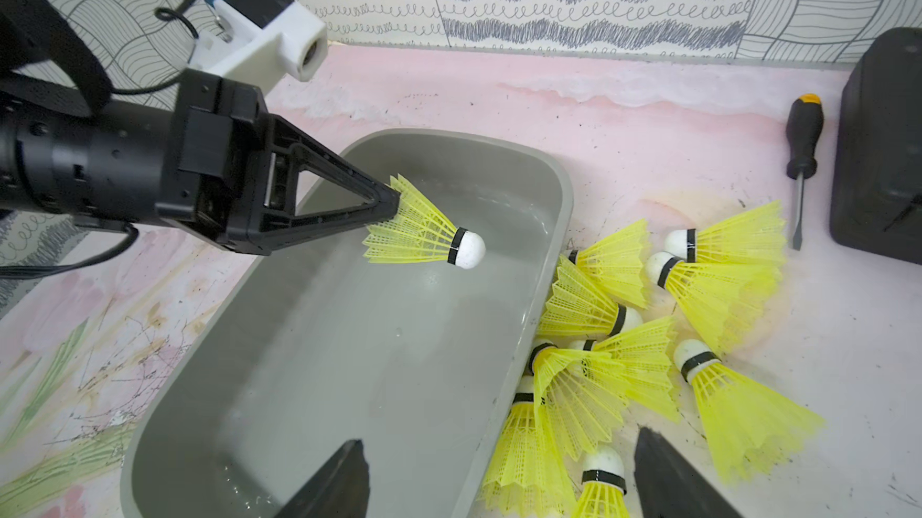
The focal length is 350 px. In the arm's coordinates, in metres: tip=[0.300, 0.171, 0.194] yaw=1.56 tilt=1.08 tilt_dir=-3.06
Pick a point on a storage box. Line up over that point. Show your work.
Storage box: pixel (327, 360)
Going straight down, the gripper lands at: (540, 489)
Gap right in the image ≈ -0.192 m
Gap up in the image ≈ 0.096 m
Image right, in the arm's axes = (cos(yaw), sin(yaw)) = (cos(1.56), sin(1.56)) = (0.011, 1.000)
Image up, in the arm's axes = (-sin(yaw), cos(yaw)) = (-1.000, 0.011)
Move = gap right · image right + gap up · image up = -0.192 · (0.011, 1.000) + 0.096 · (-1.000, 0.011) = (-0.098, -0.191) m
New position = tip + move = (0.300, 0.171) + (-0.098, -0.191) = (0.202, -0.020) m
Length of the move = √((-0.098)² + (-0.191)²) = 0.215 m
Lined up already (within 0.02 m)? 0.215 ≥ 0.02, so no
